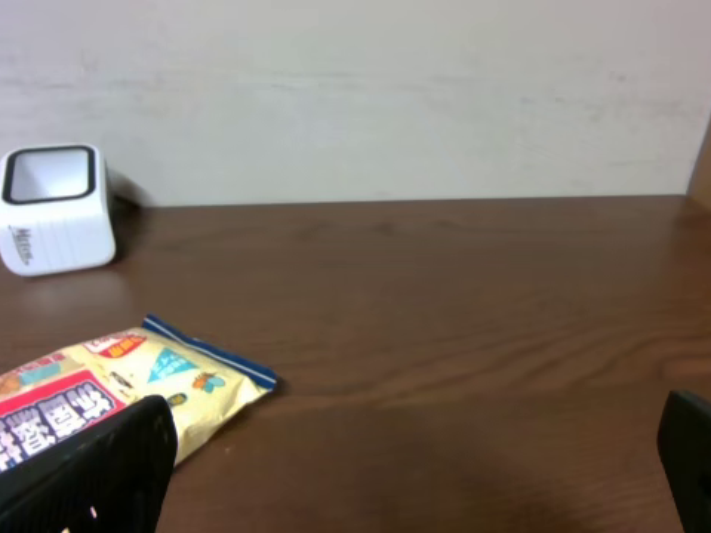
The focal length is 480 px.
The separation between the fingertips and the snack bag located at (36, 404) measures 255 mm.
